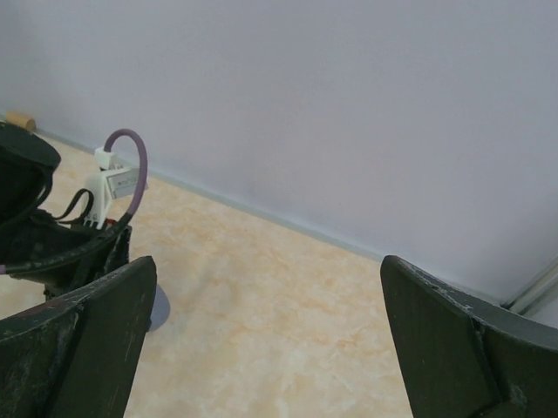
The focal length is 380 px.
Q1. What is the depth value of pixel (530, 209)? Round it. Reply in plain English.
A1. Seen from the camera, pixel (530, 209) lies at a depth of 56 centimetres.

Q2. What is the depth value of pixel (377, 320)? Round it. Reply in plain English.
A2. Seen from the camera, pixel (377, 320) lies at a depth of 57 centimetres.

Q3. What is the depth value of pixel (493, 104)? Round it. Reply in plain English.
A3. Seen from the camera, pixel (493, 104) lies at a depth of 48 centimetres.

Q4. What is the depth value of pixel (99, 374)? Round it. Reply in plain English.
A4. Seen from the camera, pixel (99, 374) lies at a depth of 10 centimetres.

Q5. What is the depth value of pixel (322, 204)? Round it. Reply in plain English.
A5. Seen from the camera, pixel (322, 204) lies at a depth of 66 centimetres.

